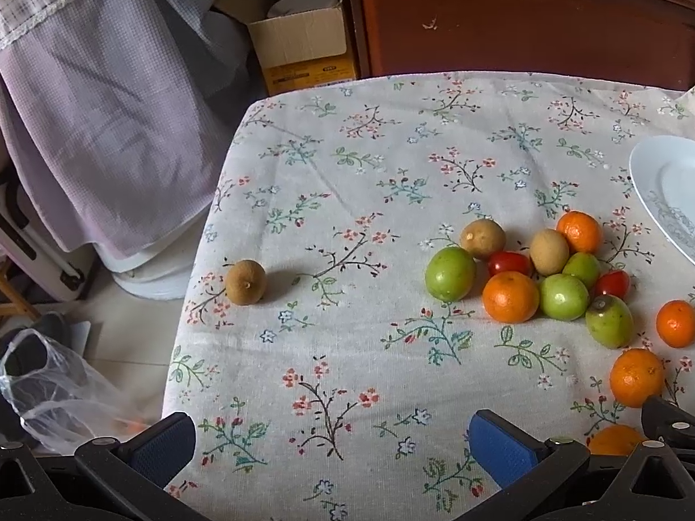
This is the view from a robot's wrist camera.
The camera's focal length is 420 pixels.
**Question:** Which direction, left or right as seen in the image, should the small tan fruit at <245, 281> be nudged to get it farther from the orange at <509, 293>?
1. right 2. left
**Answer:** 2

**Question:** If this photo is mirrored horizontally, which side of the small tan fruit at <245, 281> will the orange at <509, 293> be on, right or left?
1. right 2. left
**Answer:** 2

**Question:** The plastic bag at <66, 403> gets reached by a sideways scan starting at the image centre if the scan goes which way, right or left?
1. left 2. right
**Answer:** 1

